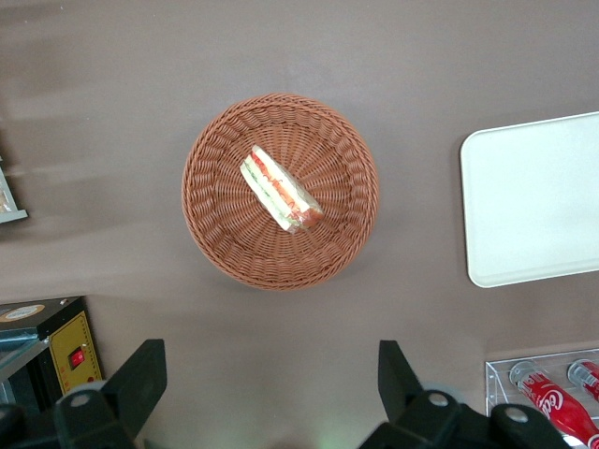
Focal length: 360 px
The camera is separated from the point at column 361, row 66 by 55.5 centimeters.
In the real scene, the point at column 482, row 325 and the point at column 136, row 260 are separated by 61.7 centimeters, point to point.
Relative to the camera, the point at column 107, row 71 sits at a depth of 55.2 centimeters.
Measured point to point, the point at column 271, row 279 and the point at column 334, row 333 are 16.5 centimeters apart.
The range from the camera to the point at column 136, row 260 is 61.4 centimeters.
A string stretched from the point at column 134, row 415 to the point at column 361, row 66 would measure 55.4 centimeters.
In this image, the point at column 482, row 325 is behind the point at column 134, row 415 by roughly 52.5 centimeters.
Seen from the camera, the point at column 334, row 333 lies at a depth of 64.7 centimeters.
